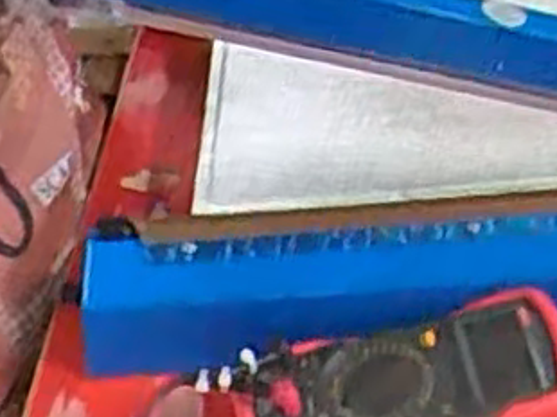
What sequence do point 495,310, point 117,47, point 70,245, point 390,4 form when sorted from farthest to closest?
point 117,47 → point 70,245 → point 495,310 → point 390,4

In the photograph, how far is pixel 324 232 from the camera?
69.9 cm

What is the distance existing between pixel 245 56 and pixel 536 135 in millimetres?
212

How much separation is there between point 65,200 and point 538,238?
0.346 metres

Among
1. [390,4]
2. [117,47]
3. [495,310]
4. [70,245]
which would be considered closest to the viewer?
[390,4]

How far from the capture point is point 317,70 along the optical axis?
807 millimetres

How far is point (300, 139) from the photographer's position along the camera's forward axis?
0.834 metres

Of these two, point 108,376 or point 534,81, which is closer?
point 534,81

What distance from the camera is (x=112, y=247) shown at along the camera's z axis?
716 millimetres

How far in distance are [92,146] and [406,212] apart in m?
0.313

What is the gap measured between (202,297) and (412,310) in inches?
5.07

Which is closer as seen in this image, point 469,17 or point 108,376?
point 469,17

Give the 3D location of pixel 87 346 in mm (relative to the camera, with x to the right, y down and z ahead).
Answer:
(-120, 87, 737)

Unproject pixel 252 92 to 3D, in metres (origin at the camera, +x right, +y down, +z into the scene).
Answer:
(-0.018, -0.081, 0.829)

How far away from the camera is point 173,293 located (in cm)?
71.3

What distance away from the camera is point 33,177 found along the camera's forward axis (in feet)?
2.621

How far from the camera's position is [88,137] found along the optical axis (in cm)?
89.9

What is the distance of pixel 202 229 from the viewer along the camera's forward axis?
71.3cm

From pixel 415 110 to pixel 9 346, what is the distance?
0.318 m

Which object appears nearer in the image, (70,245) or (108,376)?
(108,376)

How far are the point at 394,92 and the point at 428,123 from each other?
0.104 feet

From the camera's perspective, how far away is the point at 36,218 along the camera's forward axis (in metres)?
0.803

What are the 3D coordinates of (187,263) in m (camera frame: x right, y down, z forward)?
(-0.055, 0.033, 0.709)
